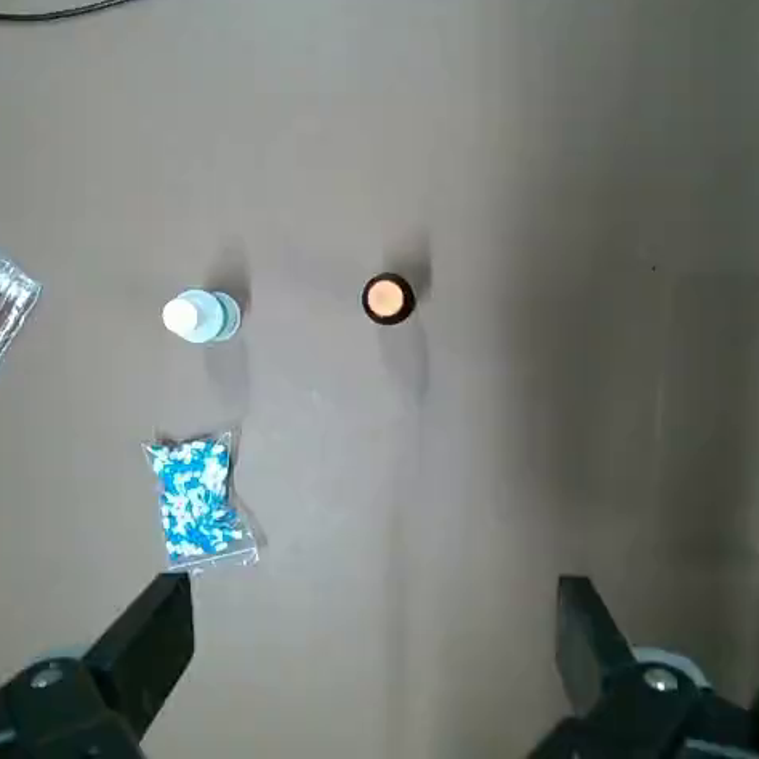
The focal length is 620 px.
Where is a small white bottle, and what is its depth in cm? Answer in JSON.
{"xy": [200, 317], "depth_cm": 52.2}
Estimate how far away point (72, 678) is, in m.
0.097
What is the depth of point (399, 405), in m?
0.610
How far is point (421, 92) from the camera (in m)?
0.580
